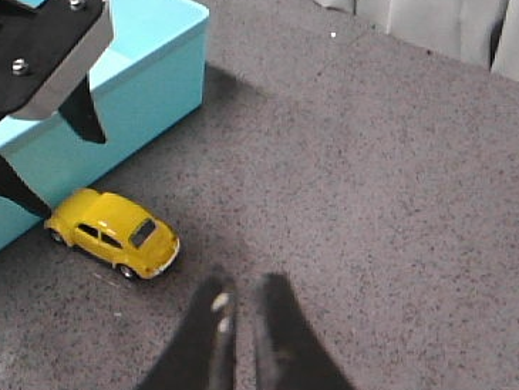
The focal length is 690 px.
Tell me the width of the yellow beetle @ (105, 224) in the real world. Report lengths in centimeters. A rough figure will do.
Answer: 5 centimeters
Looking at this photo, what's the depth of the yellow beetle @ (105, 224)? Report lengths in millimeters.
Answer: 508 millimeters
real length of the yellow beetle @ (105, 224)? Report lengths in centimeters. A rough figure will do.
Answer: 10 centimeters
